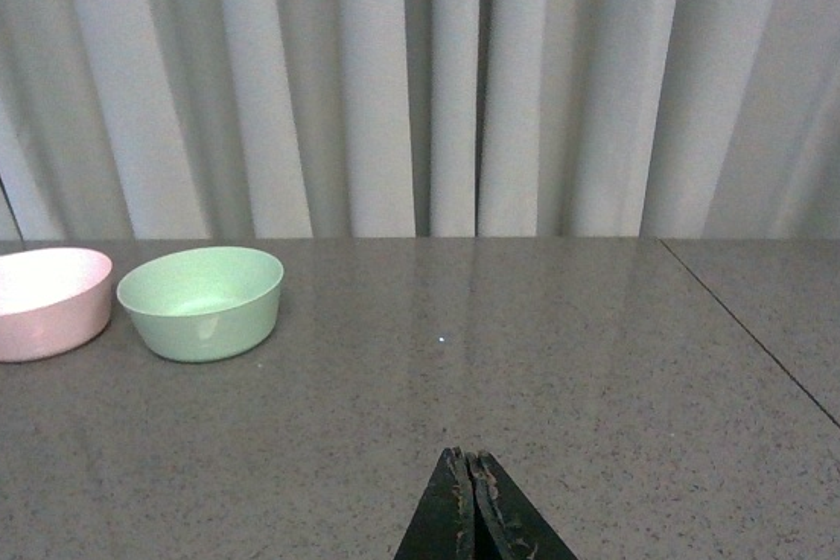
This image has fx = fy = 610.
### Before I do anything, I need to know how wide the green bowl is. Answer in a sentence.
A gripper closing on the green bowl needs an opening of about 3.9 inches.

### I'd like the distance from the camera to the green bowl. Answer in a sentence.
In camera coordinates, the green bowl has a depth of 15.7 inches.

